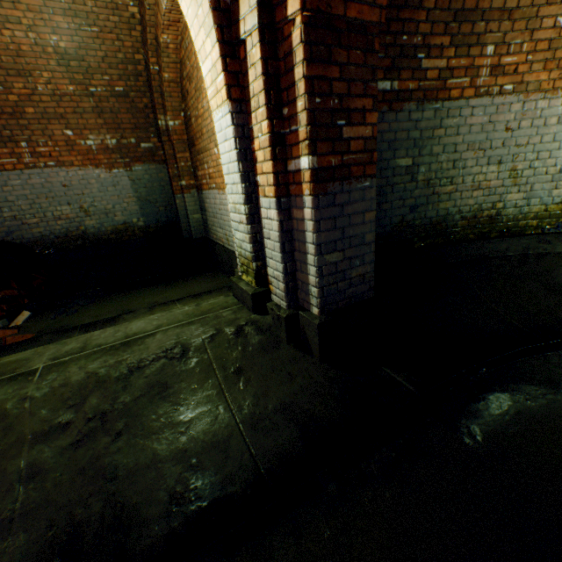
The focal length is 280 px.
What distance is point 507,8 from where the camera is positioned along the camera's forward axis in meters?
2.85

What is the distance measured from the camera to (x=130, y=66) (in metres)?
5.41

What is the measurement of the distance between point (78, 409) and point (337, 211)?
240cm

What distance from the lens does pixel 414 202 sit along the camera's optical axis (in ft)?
11.3

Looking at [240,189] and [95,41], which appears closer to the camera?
[240,189]

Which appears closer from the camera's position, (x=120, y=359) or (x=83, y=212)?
(x=120, y=359)

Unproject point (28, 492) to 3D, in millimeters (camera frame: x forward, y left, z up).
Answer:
(1618, 1454, -1216)

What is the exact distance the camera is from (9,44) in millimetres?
4523

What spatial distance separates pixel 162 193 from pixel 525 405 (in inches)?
283

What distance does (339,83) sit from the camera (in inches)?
77.6

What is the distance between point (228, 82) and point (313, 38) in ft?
2.47

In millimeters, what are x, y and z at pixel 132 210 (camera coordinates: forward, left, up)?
(6492, 3439, 1633)

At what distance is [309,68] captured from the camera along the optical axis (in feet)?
6.04

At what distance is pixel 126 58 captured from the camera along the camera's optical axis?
5.29 meters

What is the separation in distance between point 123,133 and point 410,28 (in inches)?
224

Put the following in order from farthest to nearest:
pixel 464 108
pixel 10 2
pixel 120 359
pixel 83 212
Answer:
pixel 83 212
pixel 10 2
pixel 464 108
pixel 120 359

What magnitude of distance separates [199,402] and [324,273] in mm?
1400

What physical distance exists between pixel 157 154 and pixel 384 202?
5458mm

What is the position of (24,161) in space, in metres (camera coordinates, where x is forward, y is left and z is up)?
(5.39, 4.93, 2.30)

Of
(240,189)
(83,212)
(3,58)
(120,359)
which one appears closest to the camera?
(120,359)

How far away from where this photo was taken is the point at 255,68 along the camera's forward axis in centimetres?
206

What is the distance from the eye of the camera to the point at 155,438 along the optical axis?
74.2 inches

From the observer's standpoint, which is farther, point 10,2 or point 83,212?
point 83,212
